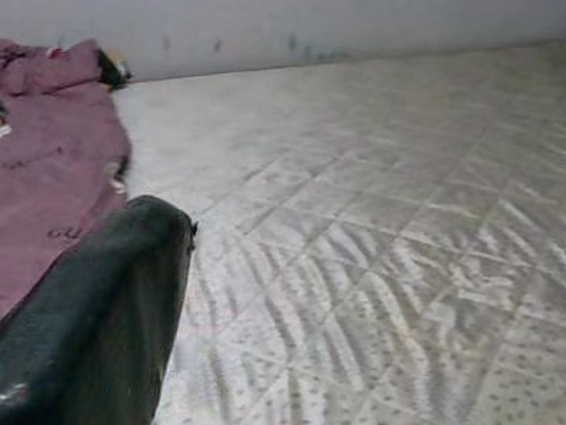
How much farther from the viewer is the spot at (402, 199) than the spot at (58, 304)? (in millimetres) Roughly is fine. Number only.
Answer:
813
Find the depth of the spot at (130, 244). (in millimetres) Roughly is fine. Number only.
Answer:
79
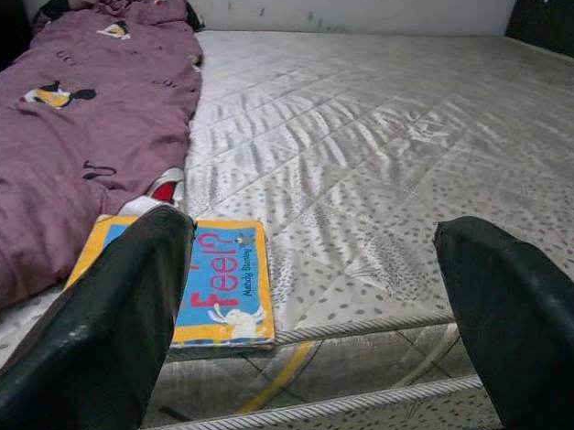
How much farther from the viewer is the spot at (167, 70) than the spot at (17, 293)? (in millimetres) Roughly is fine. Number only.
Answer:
505
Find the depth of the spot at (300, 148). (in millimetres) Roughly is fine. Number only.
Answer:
615
